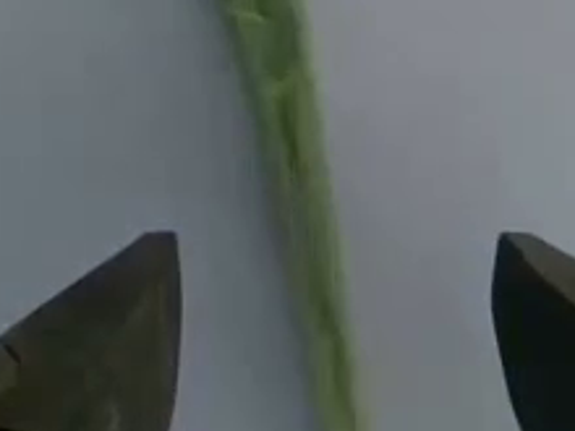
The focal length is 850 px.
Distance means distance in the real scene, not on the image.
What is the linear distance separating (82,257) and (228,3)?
0.150 ft

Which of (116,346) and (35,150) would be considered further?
(35,150)

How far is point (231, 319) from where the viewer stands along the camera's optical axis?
13.4 cm

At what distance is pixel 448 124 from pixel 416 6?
0.019 metres

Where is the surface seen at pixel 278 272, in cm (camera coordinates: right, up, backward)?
(-0.2, -0.9, -13.5)

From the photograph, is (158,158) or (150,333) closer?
(150,333)

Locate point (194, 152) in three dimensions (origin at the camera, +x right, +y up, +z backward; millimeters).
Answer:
(-15, 10, -132)

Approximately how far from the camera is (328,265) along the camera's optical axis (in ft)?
0.436

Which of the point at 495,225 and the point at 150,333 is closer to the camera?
the point at 150,333

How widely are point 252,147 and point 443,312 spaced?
0.040 m

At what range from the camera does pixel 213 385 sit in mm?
135

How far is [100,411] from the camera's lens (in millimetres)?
73

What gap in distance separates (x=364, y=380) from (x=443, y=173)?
0.114 feet

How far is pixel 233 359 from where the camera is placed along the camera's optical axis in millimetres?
135

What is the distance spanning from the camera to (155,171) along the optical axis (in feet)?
0.431

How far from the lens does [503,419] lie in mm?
139

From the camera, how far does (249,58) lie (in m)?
0.130

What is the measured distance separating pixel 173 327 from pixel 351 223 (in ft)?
0.144

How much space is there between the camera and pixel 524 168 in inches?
5.35

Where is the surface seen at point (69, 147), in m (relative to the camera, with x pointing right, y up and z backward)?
(-0.034, 0.011, -0.130)
